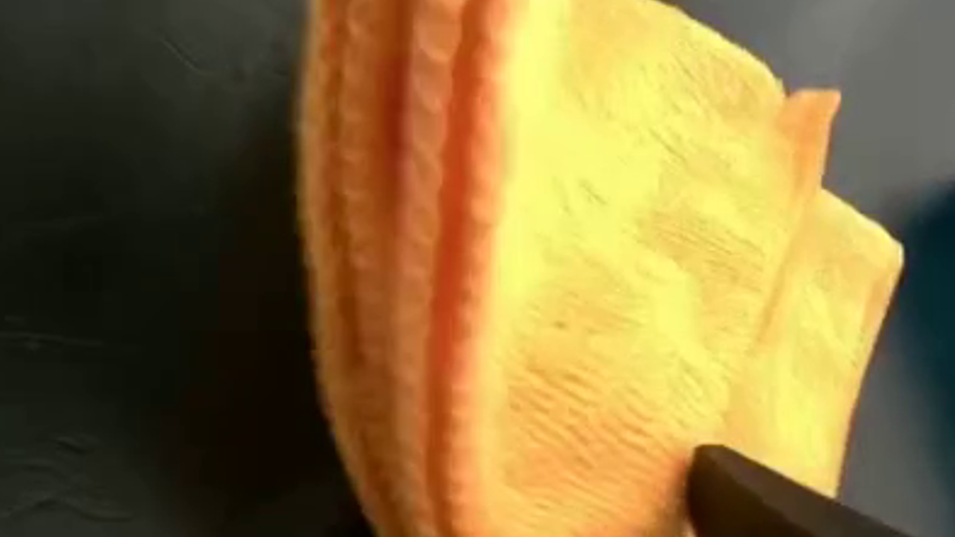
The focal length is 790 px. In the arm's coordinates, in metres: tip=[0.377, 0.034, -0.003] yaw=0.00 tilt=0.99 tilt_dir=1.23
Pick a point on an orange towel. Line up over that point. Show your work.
Orange towel: pixel (601, 280)
Going straight down, the gripper lands at: (533, 476)
Offset right in the picture ≈ 0.007 m
Offset up in the picture ≈ 0.029 m
Picture right, in the arm's axes = (cos(yaw), sin(yaw)) = (cos(0.00), sin(0.00)) = (1.000, 0.000)
Picture up, in the arm's axes = (-sin(yaw), cos(yaw)) = (0.000, 1.000)
Move = offset right * picture right + offset up * picture up = 0.007 * (1.000, 0.000) + 0.029 * (0.000, 1.000) = (0.007, 0.029) m
Target = tip + move = (0.377, 0.034) + (0.007, 0.029) = (0.384, 0.063) m
Length of the move = sqrt(0.007^2 + 0.029^2) = 0.030 m
Lined up already (within 0.02 m)? 0.030 >= 0.02, so no
